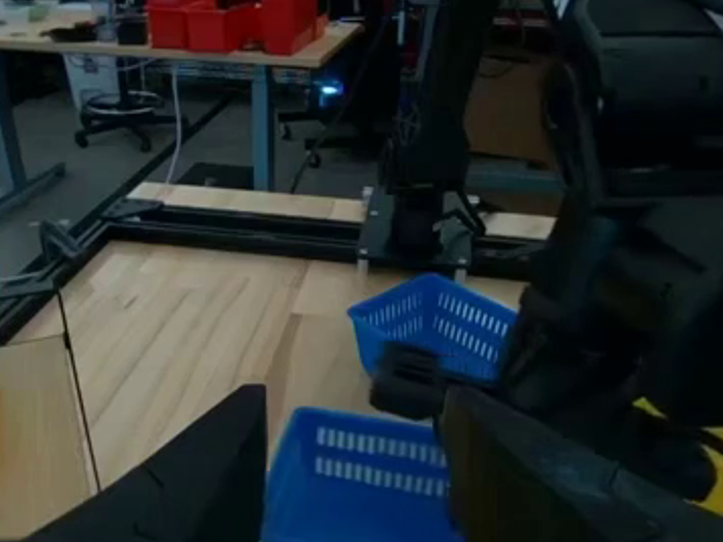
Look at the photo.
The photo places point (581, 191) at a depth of one foot.
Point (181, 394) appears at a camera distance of two feet.
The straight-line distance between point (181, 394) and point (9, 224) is nine feet.
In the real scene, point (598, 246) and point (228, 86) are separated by fifteen feet, point to point.
